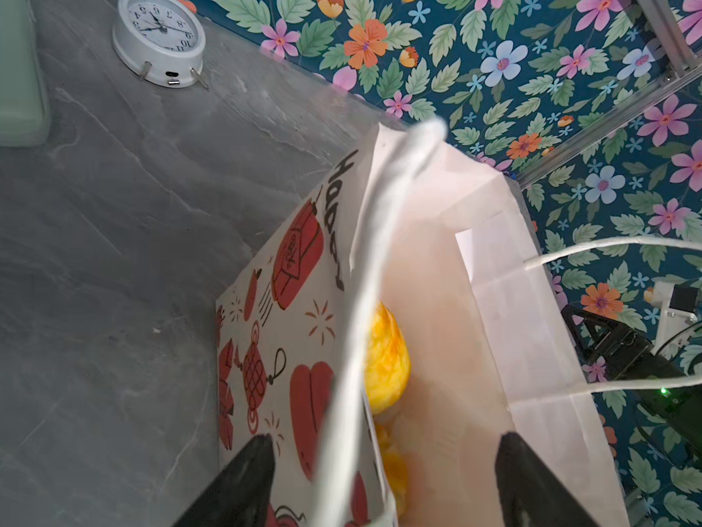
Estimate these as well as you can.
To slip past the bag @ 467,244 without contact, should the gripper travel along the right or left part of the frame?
Left.
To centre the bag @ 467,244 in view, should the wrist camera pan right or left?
Right.
